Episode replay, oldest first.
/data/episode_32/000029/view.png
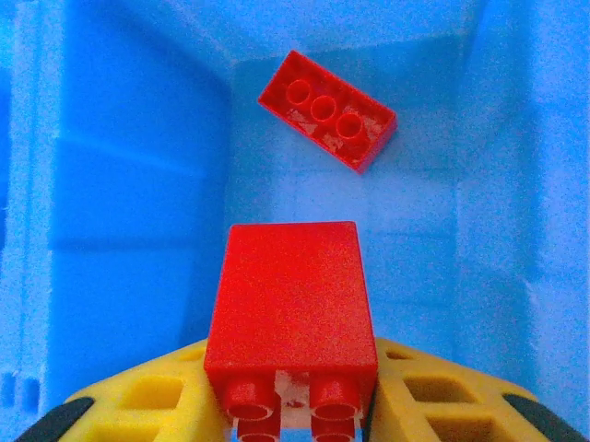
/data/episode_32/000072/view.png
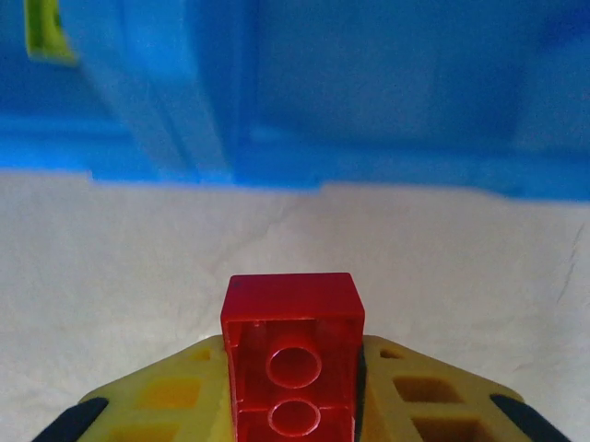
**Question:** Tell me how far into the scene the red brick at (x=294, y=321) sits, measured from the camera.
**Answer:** It's roughly 8.2cm from the lens.

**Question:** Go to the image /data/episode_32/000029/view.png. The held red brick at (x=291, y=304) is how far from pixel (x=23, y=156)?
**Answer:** Best guess: 10.7cm.

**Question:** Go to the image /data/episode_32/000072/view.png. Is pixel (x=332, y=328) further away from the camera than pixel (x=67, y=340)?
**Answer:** No

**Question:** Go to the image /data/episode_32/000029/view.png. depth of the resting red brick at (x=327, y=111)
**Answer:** Roughly 17.8cm from the viewpoint.

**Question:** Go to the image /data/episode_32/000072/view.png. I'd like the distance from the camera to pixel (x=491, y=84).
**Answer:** Somewhere near 16.9cm.

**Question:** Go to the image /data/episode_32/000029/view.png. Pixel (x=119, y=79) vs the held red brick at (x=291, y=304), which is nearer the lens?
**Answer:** The held red brick at (x=291, y=304) sits closer.

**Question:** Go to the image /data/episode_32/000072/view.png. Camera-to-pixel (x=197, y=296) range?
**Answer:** Its depth is about 19.9cm.

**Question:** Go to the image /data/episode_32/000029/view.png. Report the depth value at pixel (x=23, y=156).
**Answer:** That's 11.9cm.

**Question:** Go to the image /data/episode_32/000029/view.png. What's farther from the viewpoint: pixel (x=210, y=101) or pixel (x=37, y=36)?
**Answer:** My answer is pixel (x=210, y=101).

